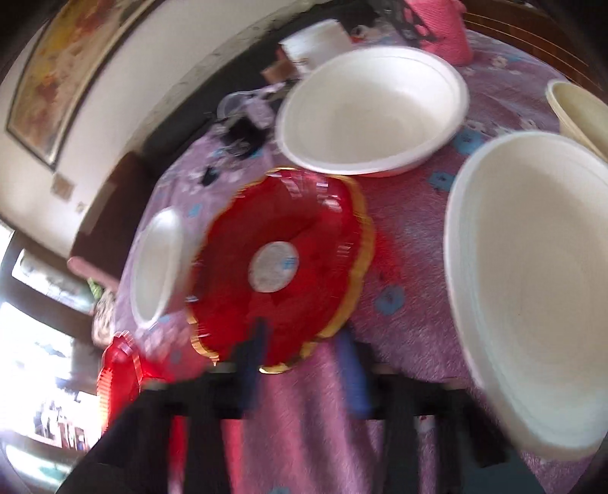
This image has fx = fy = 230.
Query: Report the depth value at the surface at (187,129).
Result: Around 114.5 cm.
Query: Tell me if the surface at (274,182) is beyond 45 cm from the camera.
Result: no
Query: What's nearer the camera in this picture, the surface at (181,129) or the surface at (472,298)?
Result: The surface at (472,298), it seems.
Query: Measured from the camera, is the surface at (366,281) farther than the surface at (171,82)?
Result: no
